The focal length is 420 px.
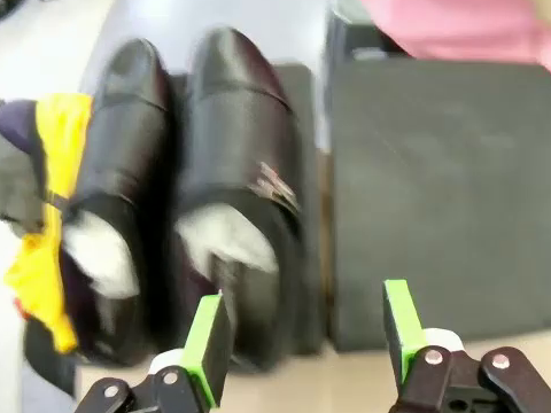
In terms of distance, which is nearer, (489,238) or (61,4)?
(489,238)

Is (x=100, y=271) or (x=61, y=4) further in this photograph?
(x=61, y=4)

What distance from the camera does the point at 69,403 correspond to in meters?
1.24

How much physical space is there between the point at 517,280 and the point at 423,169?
0.409ft

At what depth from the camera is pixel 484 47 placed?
46.1 centimetres

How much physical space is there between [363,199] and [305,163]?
5.4cm

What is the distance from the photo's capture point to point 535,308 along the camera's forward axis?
297 mm

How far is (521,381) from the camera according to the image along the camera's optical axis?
76 millimetres

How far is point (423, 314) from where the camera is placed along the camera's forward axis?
311 millimetres

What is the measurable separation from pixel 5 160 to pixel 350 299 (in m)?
0.73

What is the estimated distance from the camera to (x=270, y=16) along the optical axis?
1712 mm

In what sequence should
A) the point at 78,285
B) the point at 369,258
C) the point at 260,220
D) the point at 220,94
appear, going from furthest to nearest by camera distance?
the point at 369,258 > the point at 220,94 > the point at 78,285 > the point at 260,220

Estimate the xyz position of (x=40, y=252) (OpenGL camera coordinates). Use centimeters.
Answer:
(-51.1, -10.4, -80.7)

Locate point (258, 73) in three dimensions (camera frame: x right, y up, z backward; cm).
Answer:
(-1.4, 10.2, -31.1)

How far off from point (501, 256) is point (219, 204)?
231 millimetres

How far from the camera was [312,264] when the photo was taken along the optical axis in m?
0.32

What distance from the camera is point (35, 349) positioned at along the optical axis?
0.85 meters

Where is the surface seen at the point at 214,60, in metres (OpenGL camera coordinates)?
(-0.049, 0.115, -0.313)

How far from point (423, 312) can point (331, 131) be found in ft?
0.54

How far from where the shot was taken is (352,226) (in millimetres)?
325

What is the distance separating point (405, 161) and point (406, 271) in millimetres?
89

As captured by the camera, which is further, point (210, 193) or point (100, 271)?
point (100, 271)

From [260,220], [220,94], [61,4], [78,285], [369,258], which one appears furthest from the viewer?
[61,4]
